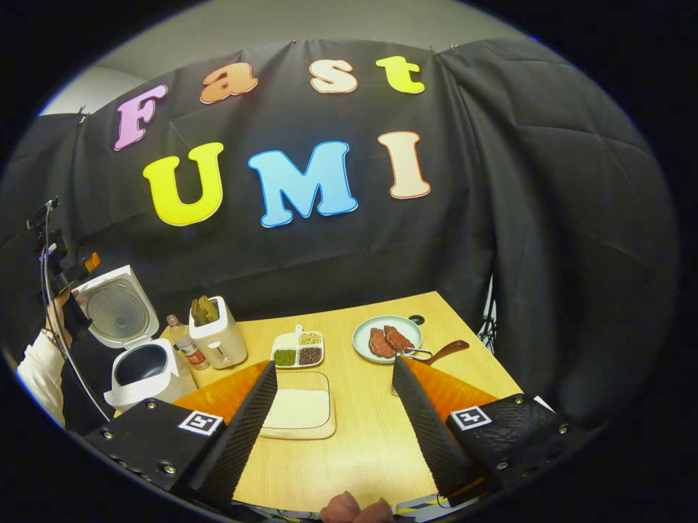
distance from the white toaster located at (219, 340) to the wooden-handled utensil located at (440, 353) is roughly 53.2 centimetres
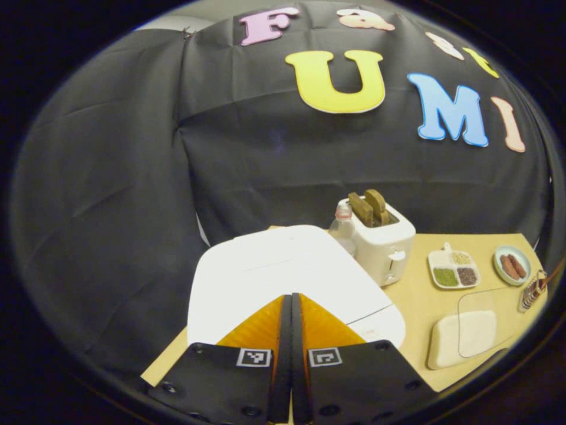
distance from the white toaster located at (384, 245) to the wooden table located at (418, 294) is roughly 20.3 centimetres
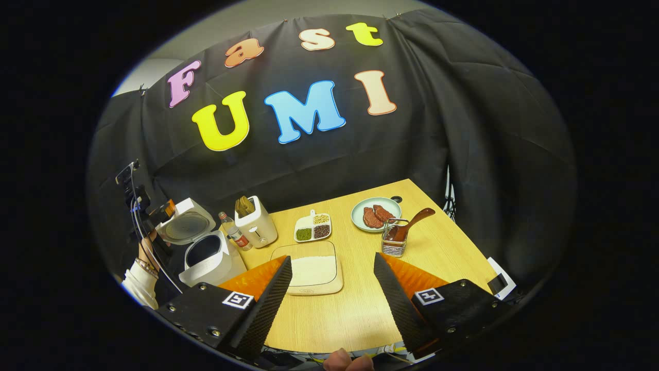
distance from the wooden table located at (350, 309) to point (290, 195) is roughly 71.5 centimetres
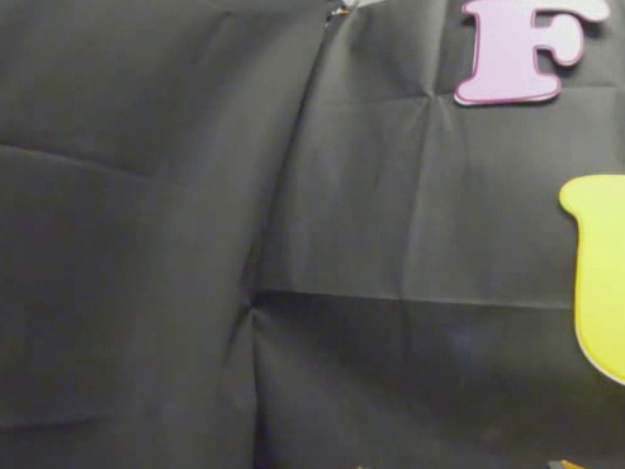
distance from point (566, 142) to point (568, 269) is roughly 23.6 centimetres
